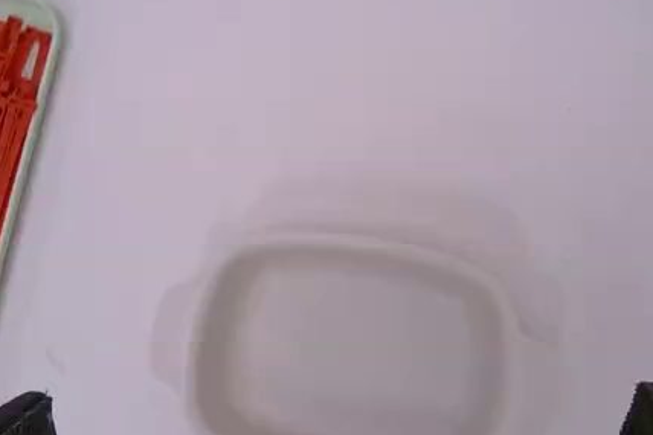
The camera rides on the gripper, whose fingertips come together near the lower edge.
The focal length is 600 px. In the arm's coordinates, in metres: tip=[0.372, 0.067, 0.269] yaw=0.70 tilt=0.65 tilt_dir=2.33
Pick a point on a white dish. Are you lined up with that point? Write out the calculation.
White dish: at (360, 356)
Going straight down, the gripper lands at: (367, 344)
Error right in the picture ≈ -0.004 m
Error up in the picture ≈ -0.008 m
Picture right, in the arm's axes = (cos(yaw), sin(yaw)) = (cos(0.70), sin(0.70)) = (0.765, 0.644)
Picture up, in the arm's axes = (-sin(yaw), cos(yaw)) = (-0.644, 0.765)
Move = error right × picture right + error up × picture up = -0.004 × (0.765, 0.644) + (-0.008) × (-0.644, 0.765) = (0.002, -0.009) m
New position = tip + move = (0.372, 0.067) + (0.002, -0.009) = (0.374, 0.058) m
Distance to move = √(0.002² + (-0.009)²) = 0.009 m
Lined up (within 0.02 m)? 0.009 < 0.02, so yes
